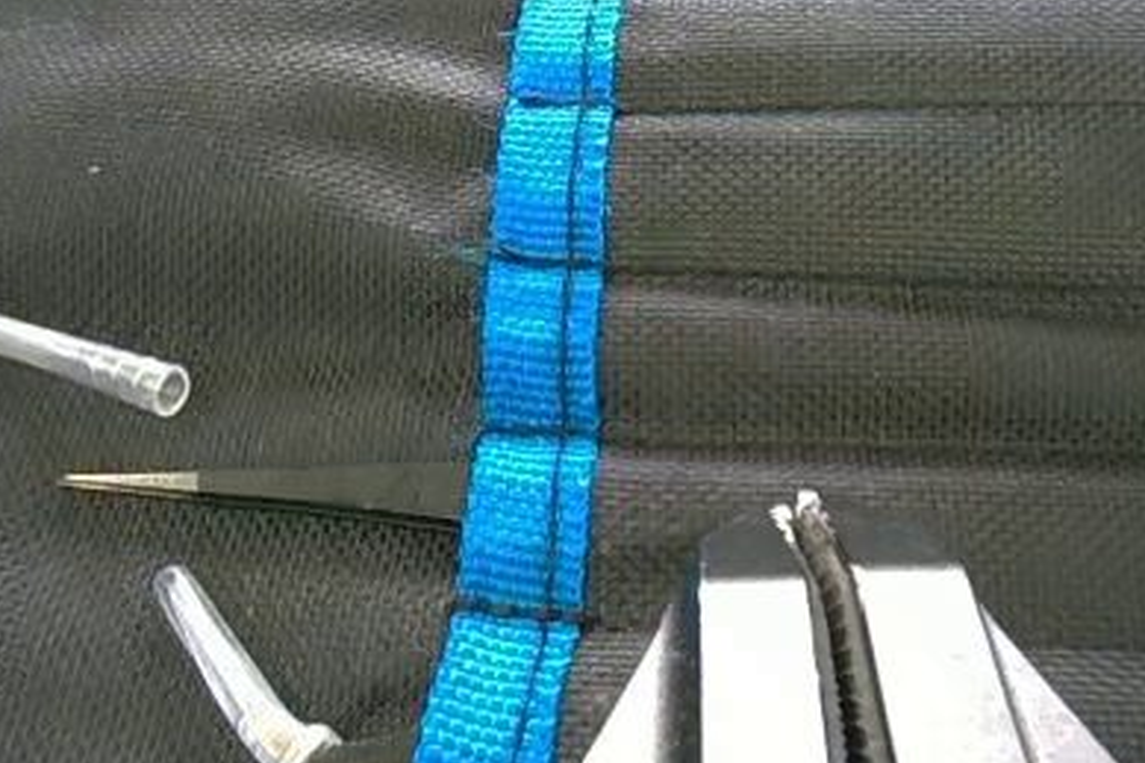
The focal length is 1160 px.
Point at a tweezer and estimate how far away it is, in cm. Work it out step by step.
Position in the image: (422, 493)
Opposite edges: (113, 494), (463, 494)
Apparent size = 463 − 113 = 350 px
Physical size ≈ 3.7 cm
Distance from the camera = focal length × physical size / apparent size = 1160 × 3.7 / 350 = 12.3 cm
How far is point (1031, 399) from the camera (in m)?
0.12
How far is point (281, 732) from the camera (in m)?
0.10
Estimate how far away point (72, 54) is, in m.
0.14
